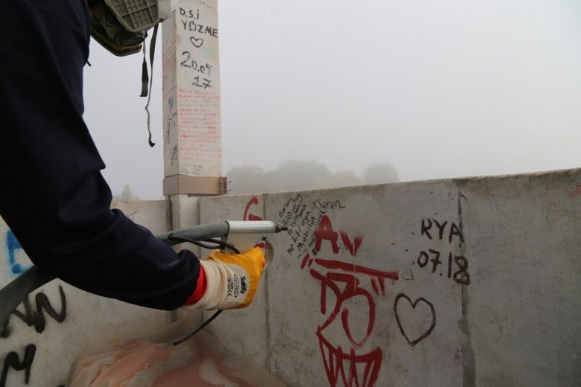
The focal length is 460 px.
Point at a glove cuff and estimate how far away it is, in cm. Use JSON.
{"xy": [211, 287], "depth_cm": 96.3}
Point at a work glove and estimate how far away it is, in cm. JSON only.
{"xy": [230, 280], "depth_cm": 101.8}
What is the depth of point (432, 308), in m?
1.325
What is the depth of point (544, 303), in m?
1.080
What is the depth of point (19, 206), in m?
0.739
